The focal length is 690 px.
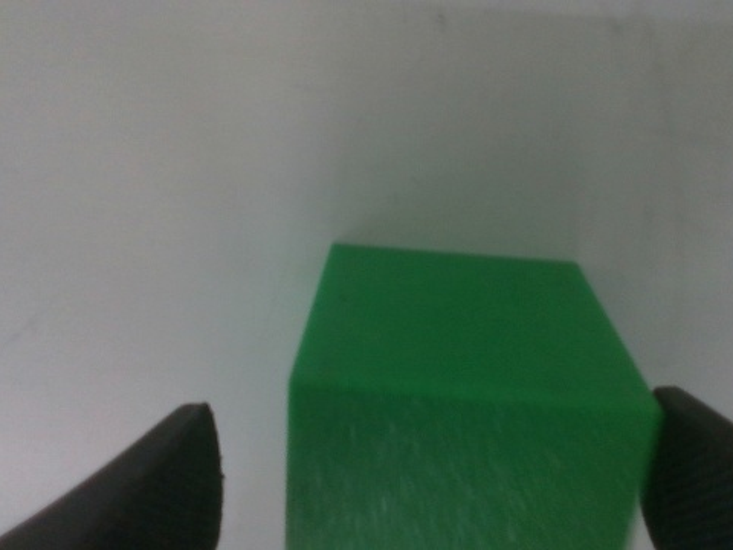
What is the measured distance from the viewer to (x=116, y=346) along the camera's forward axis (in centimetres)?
14.7

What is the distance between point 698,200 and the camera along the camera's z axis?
0.415ft

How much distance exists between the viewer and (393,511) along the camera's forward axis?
0.336 ft

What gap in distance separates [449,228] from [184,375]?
6.4 centimetres

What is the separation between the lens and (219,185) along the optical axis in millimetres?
134

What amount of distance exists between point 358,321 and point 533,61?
55 millimetres

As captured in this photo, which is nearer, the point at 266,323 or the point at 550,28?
the point at 550,28

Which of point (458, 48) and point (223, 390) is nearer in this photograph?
point (458, 48)

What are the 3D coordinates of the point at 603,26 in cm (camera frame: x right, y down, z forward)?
(4.1, -4.3, 11.7)

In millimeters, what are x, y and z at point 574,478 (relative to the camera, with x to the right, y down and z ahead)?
(30, 30, 99)

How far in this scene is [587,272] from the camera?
13.5 cm

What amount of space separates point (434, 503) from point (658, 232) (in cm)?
6.8

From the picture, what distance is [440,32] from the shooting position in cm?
12.0

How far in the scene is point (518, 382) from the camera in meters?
0.099

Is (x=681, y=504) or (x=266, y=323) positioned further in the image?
(x=266, y=323)

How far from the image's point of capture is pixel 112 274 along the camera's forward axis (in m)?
0.141

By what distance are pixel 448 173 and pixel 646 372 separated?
5.9cm

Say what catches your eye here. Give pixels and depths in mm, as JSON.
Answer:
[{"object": "green cube", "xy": [468, 399], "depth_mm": 96}]
